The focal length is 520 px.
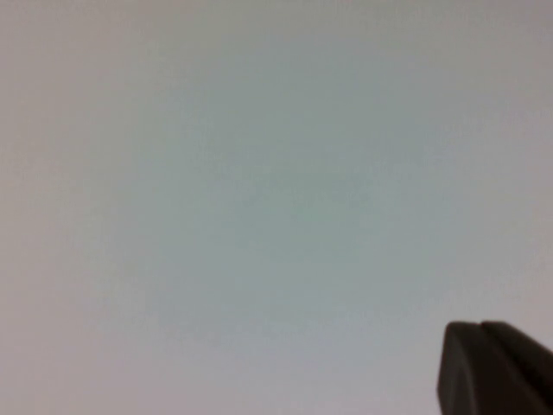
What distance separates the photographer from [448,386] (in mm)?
113

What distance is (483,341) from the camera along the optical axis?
0.10 meters

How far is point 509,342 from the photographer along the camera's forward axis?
10.3cm

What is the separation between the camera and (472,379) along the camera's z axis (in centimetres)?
9.4

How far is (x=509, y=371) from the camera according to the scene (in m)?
0.09

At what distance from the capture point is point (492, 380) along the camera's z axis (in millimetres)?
88
